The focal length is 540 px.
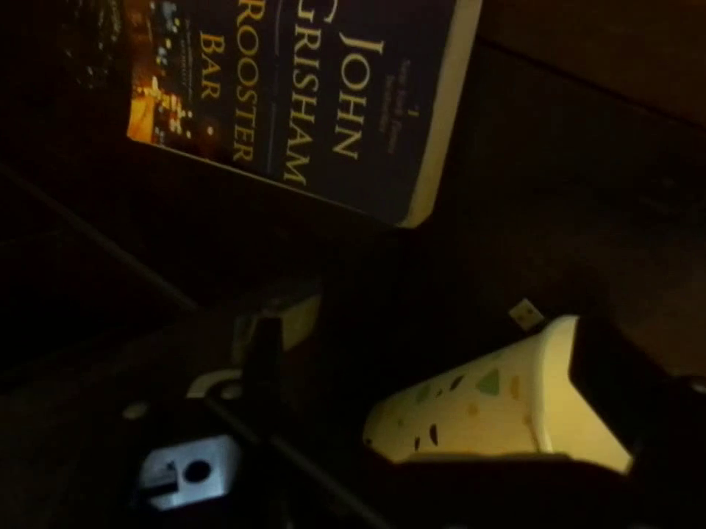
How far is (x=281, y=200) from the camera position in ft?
1.06

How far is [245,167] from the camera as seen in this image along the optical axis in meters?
0.29

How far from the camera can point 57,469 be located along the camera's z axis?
125 mm

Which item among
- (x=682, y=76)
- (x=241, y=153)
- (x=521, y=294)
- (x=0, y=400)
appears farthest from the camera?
(x=241, y=153)

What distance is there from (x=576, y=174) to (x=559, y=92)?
0.04m

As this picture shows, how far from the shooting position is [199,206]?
1.175ft

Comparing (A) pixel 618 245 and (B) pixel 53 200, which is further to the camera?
(B) pixel 53 200

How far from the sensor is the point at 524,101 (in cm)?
24.5

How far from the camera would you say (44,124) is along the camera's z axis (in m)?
0.42

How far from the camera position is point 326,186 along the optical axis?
270 mm

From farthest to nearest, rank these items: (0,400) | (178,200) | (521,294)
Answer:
(178,200) > (521,294) > (0,400)

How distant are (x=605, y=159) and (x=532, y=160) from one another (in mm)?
30

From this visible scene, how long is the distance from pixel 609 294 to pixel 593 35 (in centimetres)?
11.1

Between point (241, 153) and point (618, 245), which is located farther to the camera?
point (241, 153)

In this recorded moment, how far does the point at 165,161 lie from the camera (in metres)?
0.36

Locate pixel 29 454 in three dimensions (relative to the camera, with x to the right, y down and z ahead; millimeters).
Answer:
(-71, 42, 116)

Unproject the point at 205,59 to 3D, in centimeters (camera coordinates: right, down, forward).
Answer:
(-7.8, -10.9, 28.4)

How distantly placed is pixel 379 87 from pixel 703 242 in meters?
0.15

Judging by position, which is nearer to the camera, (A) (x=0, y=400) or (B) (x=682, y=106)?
(A) (x=0, y=400)

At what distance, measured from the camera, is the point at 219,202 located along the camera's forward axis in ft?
1.14

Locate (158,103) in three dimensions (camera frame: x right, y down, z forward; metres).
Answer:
(-0.114, -0.094, 0.311)

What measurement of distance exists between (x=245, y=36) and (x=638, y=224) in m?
0.20
